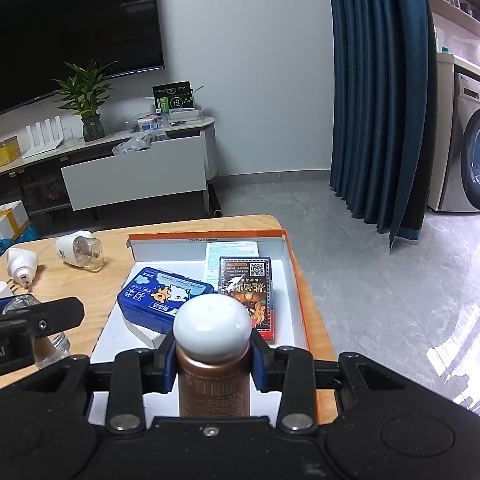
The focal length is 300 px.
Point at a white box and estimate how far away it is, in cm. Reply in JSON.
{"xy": [6, 221], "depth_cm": 109.0}
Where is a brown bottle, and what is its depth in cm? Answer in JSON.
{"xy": [212, 324], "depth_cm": 9.8}
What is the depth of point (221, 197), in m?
1.594
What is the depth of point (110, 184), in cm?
117.1
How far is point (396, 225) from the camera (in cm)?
100.9
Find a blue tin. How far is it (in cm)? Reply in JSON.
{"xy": [150, 301], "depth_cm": 29.0}
